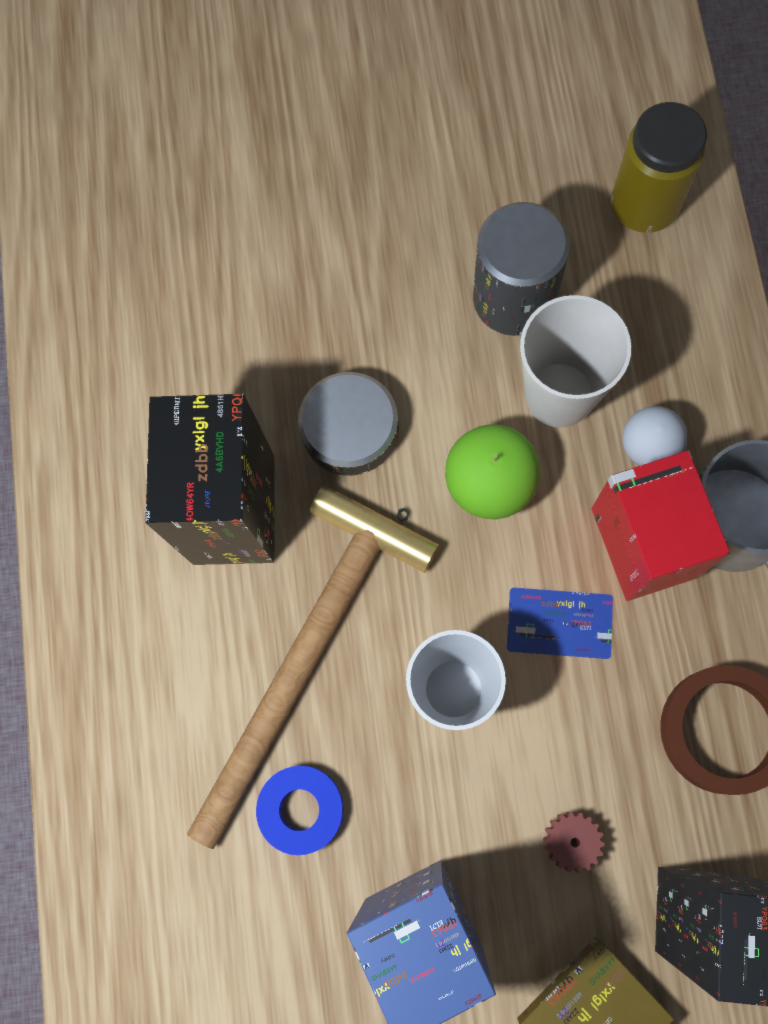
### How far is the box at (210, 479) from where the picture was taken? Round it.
79 centimeters

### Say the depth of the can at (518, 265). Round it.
88 centimeters

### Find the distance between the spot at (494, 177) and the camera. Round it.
102 centimeters

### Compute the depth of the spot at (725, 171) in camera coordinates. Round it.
101 centimeters

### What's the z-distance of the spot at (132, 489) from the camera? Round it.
97 centimeters

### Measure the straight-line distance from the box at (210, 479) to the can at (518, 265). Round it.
30 centimeters

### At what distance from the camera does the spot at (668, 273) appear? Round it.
99 centimeters

